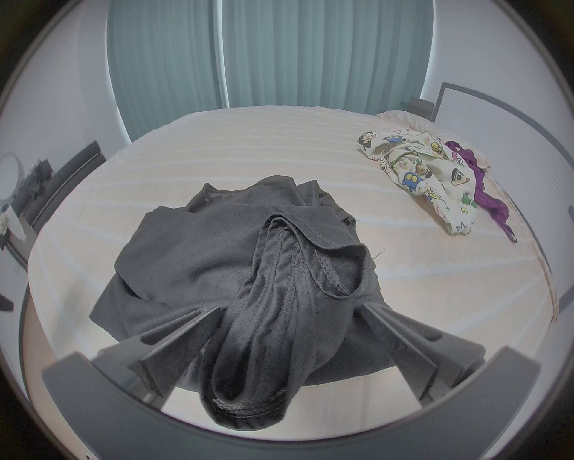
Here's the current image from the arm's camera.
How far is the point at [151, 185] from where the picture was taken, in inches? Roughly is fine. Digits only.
10

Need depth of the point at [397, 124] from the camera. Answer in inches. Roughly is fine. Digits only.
27

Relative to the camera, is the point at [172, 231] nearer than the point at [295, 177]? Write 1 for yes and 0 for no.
1

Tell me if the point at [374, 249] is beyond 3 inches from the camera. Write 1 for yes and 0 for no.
1

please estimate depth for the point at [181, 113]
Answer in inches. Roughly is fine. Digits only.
48

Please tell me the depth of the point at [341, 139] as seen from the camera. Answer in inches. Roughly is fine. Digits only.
16

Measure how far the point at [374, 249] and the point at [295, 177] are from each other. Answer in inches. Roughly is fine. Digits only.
7

